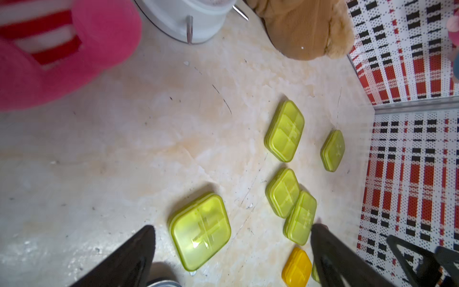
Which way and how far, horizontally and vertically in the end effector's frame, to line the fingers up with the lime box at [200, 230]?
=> left by 3.7 cm, down by 9.0 cm
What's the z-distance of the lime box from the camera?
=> 19.5 cm
